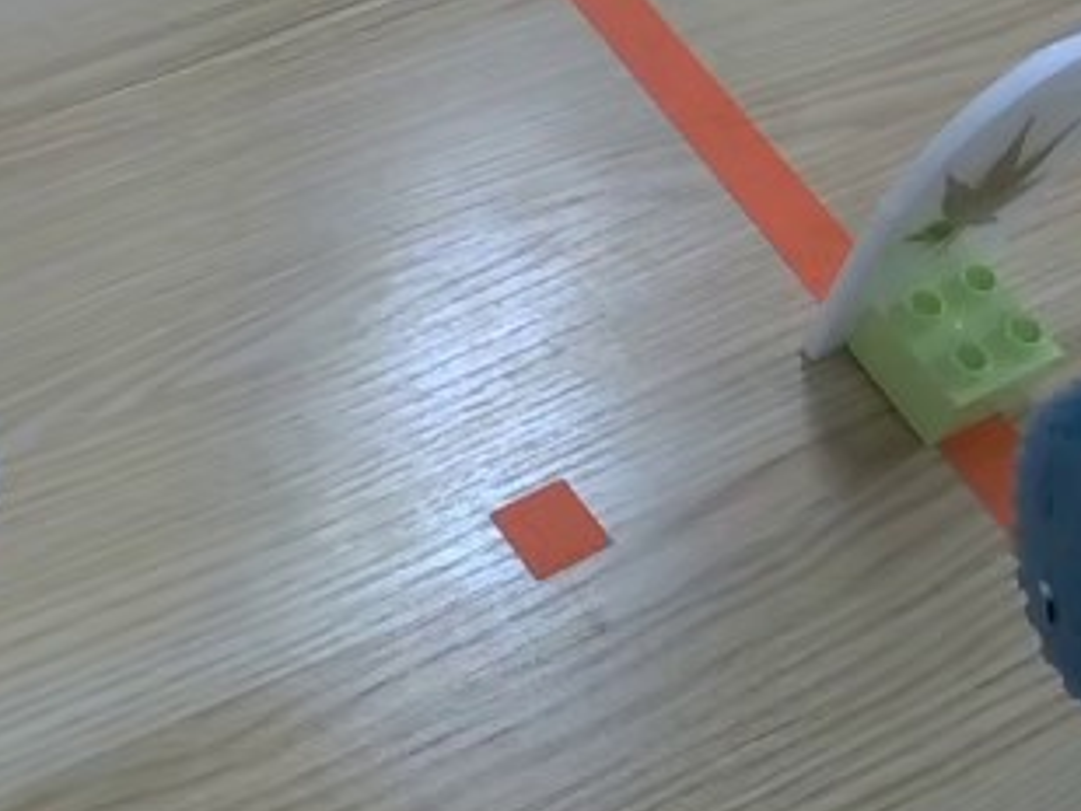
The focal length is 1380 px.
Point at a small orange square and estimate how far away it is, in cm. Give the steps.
Location: (547, 522)
Endpoints: (514, 550), (587, 508)
Size in pixels = √((587 − 514)² + (550 − 508)²) = 84 px
Physical size ≈ 1.9 cm
Distance = focal length × physical size / size in pixels = 1380 × 1.9 / 84 = 31.2 cm
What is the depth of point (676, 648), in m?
0.290
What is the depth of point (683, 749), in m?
0.278
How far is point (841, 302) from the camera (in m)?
0.310
